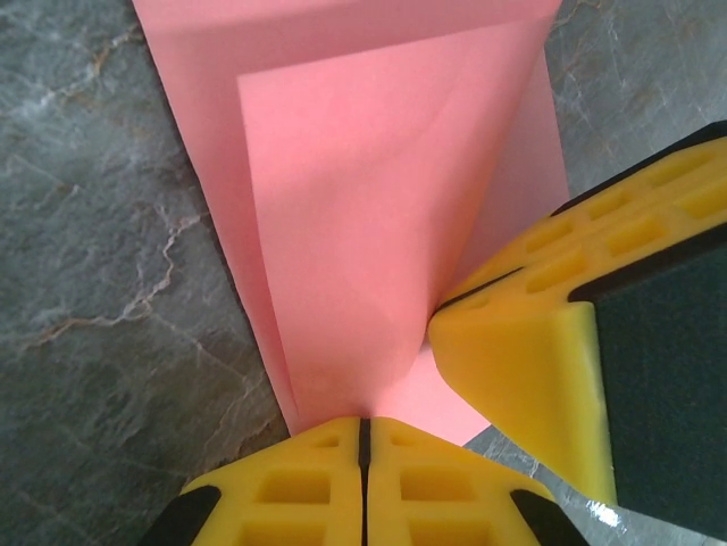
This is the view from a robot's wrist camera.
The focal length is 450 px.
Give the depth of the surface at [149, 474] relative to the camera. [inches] 2.9 in
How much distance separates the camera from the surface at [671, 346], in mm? 57 mm
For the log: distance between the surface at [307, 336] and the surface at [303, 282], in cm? 1.0 cm
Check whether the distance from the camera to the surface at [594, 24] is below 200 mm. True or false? true
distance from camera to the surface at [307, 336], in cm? 8.6 cm
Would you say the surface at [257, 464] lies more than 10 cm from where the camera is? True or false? false
